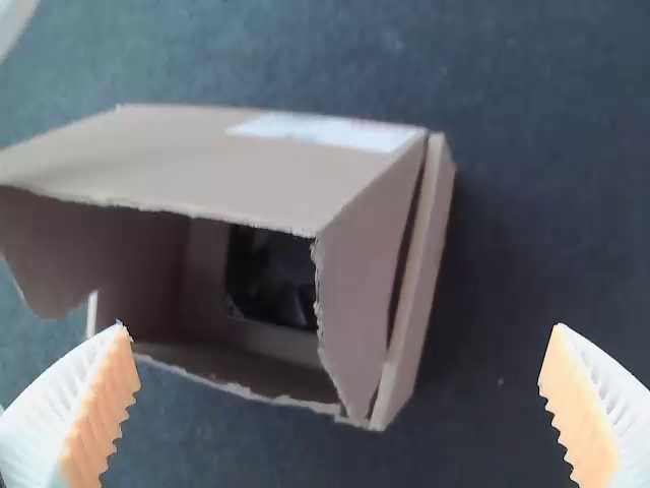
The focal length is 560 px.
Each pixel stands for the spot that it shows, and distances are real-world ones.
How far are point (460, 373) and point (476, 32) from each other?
8.10 inches

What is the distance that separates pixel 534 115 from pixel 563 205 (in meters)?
0.055

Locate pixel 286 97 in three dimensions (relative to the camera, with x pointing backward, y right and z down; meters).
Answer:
(-0.344, -0.029, -0.101)

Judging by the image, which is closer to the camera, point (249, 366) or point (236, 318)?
point (249, 366)

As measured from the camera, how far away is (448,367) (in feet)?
1.042

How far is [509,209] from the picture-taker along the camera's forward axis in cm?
30.6

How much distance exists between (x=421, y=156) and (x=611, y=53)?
16.0cm

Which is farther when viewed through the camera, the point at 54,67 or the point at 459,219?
the point at 54,67

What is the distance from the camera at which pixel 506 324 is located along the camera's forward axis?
30.8 cm

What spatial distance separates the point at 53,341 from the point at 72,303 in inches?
7.35

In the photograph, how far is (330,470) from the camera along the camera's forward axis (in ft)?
1.101

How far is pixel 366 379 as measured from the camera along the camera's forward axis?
227 millimetres

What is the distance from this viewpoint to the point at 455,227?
1.037ft

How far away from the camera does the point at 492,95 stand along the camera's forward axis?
0.306 m

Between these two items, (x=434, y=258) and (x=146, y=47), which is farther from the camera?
(x=146, y=47)

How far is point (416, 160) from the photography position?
0.779ft

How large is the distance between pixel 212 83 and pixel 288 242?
126mm

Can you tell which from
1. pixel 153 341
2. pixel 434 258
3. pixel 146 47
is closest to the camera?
pixel 434 258

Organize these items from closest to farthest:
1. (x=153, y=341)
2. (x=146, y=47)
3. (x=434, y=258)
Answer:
(x=434, y=258) → (x=153, y=341) → (x=146, y=47)

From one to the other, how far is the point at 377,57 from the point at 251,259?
14.7 cm

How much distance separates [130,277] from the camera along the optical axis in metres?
0.306

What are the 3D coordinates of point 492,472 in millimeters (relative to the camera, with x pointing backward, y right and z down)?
(-307, 98, 132)

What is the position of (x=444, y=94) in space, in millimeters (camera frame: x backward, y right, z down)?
(-314, 66, -96)
